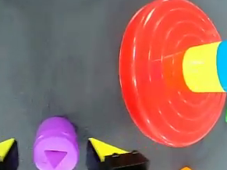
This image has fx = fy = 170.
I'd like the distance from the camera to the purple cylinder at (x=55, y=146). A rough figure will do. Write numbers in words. Nine centimetres
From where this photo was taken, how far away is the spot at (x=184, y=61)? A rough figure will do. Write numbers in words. Fifteen centimetres
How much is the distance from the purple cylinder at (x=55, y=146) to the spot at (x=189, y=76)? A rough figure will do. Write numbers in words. Thirteen centimetres
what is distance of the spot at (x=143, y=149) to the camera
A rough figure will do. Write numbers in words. Seventeen centimetres
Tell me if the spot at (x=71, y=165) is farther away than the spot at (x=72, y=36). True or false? False
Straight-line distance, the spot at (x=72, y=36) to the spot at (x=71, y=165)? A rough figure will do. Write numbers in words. Eleven centimetres
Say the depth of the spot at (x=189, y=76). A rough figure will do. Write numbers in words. Fifteen centimetres
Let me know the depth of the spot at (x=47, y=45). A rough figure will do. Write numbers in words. Fourteen centimetres
